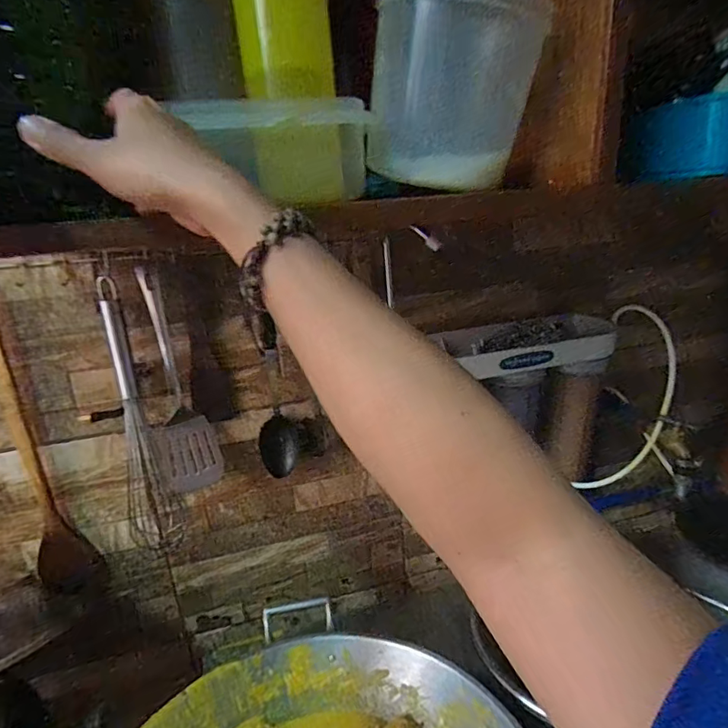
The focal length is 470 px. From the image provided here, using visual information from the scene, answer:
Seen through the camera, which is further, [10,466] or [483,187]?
[10,466]

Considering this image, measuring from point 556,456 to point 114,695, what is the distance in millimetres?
771

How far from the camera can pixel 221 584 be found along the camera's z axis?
0.786m

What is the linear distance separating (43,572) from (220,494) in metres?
0.260

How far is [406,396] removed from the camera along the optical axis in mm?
203

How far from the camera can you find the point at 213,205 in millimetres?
227

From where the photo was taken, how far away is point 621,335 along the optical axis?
759 mm

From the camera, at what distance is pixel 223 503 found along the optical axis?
73.4cm

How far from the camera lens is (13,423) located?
59.1 centimetres

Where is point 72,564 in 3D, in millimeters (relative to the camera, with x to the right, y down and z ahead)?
(-435, 298, 695)

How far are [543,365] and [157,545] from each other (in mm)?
640

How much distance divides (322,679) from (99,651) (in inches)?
14.51

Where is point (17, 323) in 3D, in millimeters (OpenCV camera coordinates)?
(-438, -51, 589)

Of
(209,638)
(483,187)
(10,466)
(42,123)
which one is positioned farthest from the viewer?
(209,638)

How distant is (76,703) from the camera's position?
0.666m

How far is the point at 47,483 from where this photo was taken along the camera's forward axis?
2.091 ft

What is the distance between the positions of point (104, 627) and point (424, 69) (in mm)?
858

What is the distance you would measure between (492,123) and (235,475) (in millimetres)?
586

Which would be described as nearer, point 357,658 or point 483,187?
point 483,187

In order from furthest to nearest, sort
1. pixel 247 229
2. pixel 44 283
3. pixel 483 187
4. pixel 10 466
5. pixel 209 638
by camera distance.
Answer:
pixel 209 638 → pixel 10 466 → pixel 44 283 → pixel 483 187 → pixel 247 229

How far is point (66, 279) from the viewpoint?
1.926 feet

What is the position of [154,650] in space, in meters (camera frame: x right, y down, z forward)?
(-0.342, 0.467, 0.760)

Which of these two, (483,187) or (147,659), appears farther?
(147,659)
